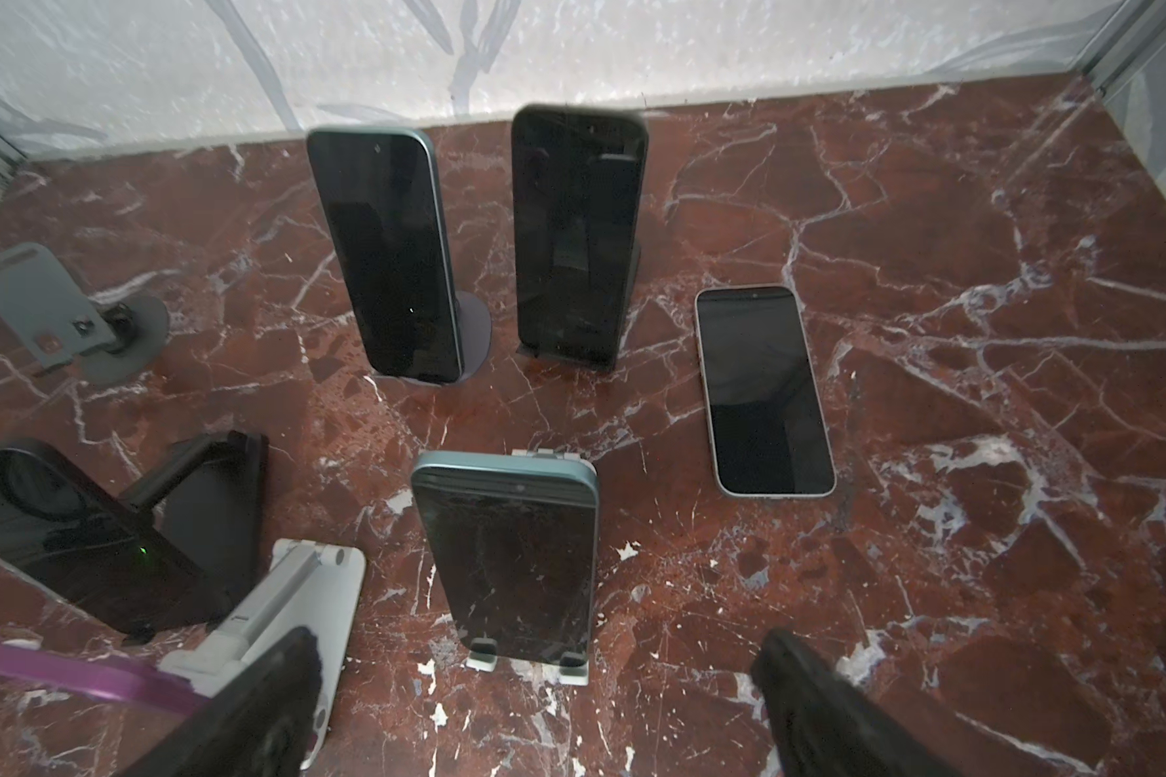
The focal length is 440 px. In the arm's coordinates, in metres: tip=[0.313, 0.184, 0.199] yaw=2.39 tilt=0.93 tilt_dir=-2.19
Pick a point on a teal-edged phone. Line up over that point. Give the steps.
Teal-edged phone: at (505, 557)
Spot straight below the gripper: (575, 636)
Error right in the picture ≈ -0.024 m
Error up in the picture ≈ 0.028 m
Picture right, in the arm's axes = (cos(yaw), sin(yaw)) = (cos(2.39), sin(2.39)) = (-0.731, 0.683)
Picture up, in the arm's axes = (-sin(yaw), cos(yaw)) = (-0.683, -0.731)
Move = error right · picture right + error up · picture up = -0.024 · (-0.731, 0.683) + 0.028 · (-0.683, -0.731) = (-0.002, -0.037) m
Target = tip + move = (0.313, 0.184) + (-0.002, -0.037) = (0.311, 0.147) m
Distance to move = √((-0.002)² + (-0.037)²) = 0.037 m
Lined up before the move (within 0.02 m)? 0.037 ≥ 0.02, so no
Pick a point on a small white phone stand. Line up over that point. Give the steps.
Small white phone stand: at (573, 677)
Spot straight below the gripper: (575, 636)
Error right in the picture ≈ -0.004 m
Error up in the picture ≈ -0.019 m
Picture right, in the arm's axes = (cos(yaw), sin(yaw)) = (cos(2.39), sin(2.39)) = (-0.731, 0.683)
Picture up, in the arm's axes = (-sin(yaw), cos(yaw)) = (-0.683, -0.731)
Move = error right · picture right + error up · picture up = -0.004 · (-0.731, 0.683) + (-0.019) · (-0.683, -0.731) = (0.016, 0.011) m
Target = tip + move = (0.313, 0.184) + (0.016, 0.011) = (0.329, 0.195) m
Distance to move = √(0.016² + 0.011²) = 0.019 m
Lined up before the move (within 0.02 m)? 0.019 < 0.02, so yes
